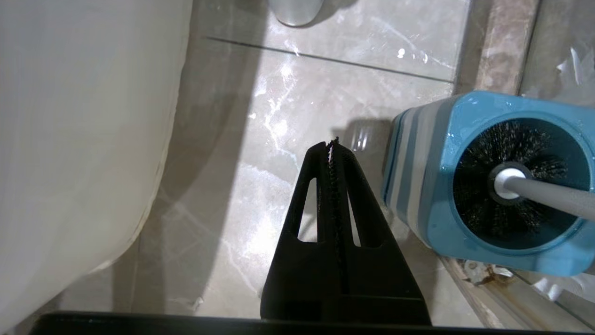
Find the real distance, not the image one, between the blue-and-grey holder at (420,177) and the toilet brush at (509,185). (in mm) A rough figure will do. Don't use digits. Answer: Forty-eight millimetres
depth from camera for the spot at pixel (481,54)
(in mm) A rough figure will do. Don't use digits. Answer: Two hundred seventy-one millimetres
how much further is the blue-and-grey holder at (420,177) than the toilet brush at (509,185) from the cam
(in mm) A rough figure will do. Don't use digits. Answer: Twenty-nine millimetres
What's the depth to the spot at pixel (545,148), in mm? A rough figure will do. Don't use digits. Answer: One hundred sixty-five millimetres
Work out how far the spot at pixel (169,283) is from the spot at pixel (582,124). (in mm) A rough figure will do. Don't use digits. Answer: Four hundred nineteen millimetres
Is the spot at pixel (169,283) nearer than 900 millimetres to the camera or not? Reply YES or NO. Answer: YES
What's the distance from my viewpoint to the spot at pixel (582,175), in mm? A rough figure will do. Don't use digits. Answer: One hundred sixty millimetres
